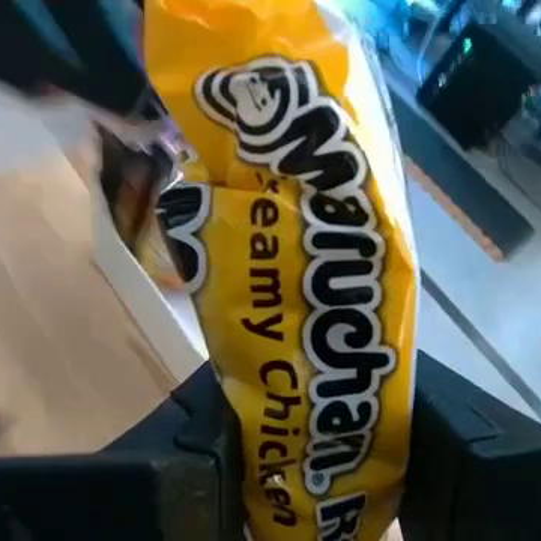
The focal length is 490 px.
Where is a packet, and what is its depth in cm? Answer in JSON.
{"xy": [289, 232], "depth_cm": 6.3}
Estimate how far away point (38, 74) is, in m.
0.093
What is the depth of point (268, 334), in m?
0.067
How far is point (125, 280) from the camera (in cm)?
33.6
